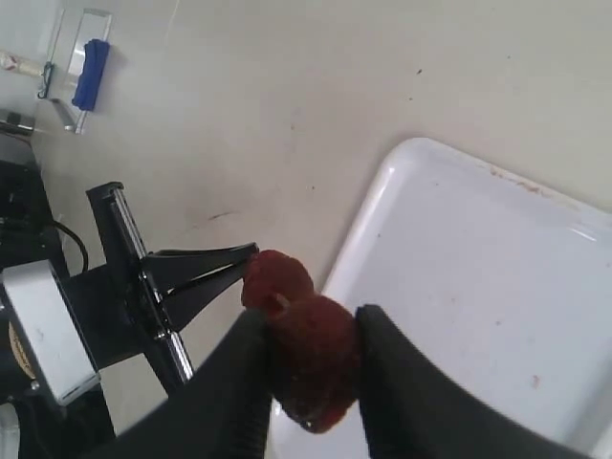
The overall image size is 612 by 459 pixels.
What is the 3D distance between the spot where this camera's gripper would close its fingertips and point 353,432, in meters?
0.23

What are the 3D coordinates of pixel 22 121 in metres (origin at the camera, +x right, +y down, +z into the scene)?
(-1.089, -0.343, 1.839)

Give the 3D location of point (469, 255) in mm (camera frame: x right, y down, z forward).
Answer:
(95, 26, 274)

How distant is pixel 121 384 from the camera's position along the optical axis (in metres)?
0.65

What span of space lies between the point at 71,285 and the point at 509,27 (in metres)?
0.30

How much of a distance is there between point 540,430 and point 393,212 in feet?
0.50

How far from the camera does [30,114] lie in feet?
6.14

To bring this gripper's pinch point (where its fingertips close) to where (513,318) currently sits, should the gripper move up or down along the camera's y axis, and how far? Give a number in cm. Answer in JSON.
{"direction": "down", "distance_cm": 2.3}

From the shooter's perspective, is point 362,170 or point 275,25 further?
point 275,25

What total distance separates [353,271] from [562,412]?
0.509ft

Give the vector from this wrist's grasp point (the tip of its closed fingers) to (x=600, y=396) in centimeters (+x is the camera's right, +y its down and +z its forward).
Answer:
(13.0, 4.9, 9.2)

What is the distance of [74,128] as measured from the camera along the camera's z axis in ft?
3.87

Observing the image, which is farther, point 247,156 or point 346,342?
point 247,156

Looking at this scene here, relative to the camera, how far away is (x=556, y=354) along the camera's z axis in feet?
0.76

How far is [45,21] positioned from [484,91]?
1939mm

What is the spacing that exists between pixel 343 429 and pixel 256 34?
16.37 inches

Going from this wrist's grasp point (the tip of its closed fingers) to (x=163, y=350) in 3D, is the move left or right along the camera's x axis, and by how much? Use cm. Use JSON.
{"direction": "left", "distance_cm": 8.2}

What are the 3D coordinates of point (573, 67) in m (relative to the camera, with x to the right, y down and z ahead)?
(0.142, -0.075, 0.251)

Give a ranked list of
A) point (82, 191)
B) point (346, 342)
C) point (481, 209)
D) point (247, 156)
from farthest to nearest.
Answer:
point (82, 191) > point (247, 156) > point (481, 209) > point (346, 342)

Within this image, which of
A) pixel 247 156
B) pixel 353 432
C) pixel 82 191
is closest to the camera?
pixel 353 432

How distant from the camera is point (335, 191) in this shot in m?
0.38

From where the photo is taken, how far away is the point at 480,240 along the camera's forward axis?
27.1 cm

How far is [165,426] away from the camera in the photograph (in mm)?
70

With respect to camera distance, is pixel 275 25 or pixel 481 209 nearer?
pixel 481 209

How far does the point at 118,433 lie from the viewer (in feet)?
2.06

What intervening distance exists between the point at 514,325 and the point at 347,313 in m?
0.17

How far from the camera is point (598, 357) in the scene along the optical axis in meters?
0.22
